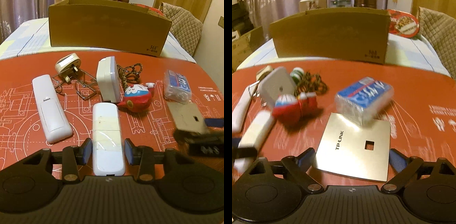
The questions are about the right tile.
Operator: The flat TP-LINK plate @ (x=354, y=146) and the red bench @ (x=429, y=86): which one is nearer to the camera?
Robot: the flat TP-LINK plate
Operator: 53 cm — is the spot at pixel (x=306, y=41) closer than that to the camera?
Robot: yes
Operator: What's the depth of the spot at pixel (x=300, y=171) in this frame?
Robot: 7.3 cm
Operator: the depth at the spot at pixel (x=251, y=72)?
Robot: 33.3 cm
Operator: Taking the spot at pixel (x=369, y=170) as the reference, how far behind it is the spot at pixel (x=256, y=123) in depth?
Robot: 5.4 cm
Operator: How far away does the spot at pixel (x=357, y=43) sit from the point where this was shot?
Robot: 27.5 cm
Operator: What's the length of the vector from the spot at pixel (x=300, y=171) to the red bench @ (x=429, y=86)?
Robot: 30.0 cm
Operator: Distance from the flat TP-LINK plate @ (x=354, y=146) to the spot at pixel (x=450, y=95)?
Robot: 26.7 cm
